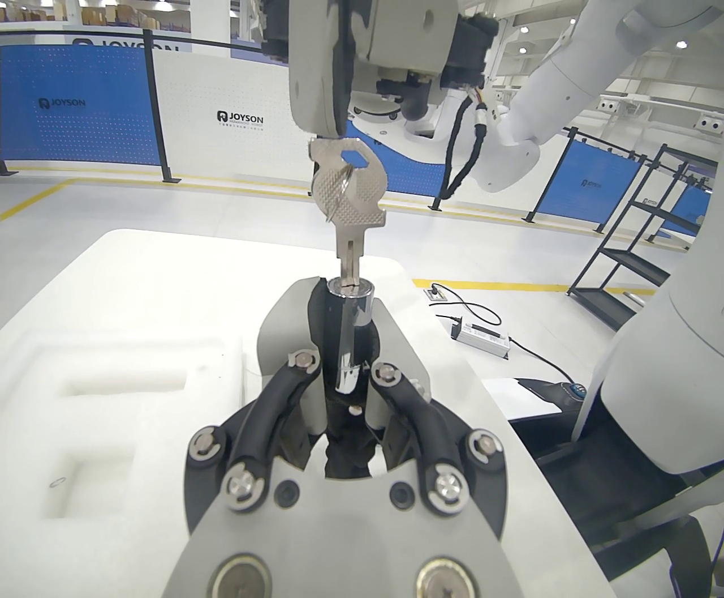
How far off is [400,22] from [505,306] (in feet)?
6.557

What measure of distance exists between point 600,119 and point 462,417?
19.088 feet

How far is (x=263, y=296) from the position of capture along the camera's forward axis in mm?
431

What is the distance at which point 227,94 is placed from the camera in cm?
228.6

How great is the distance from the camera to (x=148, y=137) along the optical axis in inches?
93.49

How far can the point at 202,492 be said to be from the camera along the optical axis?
63mm

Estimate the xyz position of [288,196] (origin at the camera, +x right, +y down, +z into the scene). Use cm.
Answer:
(-60.5, -112.5, 280.6)

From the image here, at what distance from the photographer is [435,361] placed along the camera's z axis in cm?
39.4

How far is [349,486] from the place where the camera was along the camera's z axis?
0.199 feet

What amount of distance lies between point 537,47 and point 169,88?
16.824 feet

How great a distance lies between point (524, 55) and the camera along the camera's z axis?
390.1cm

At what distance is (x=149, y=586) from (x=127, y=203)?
2699 millimetres

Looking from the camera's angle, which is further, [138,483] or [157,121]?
[157,121]

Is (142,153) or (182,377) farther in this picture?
(142,153)

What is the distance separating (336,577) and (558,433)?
0.826 meters

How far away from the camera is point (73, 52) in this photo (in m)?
1.860

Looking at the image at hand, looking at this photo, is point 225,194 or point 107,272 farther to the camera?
point 225,194

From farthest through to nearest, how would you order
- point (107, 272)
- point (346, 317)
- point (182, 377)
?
point (107, 272) → point (182, 377) → point (346, 317)

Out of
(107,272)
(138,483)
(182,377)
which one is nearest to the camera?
(138,483)

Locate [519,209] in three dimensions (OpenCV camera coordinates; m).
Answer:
(2.368, -1.292, 3.614)

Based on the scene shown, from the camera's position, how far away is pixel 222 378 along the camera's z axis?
25.9 centimetres

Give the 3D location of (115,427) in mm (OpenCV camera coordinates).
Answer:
(-183, 98, 204)

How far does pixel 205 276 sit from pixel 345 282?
40.3cm
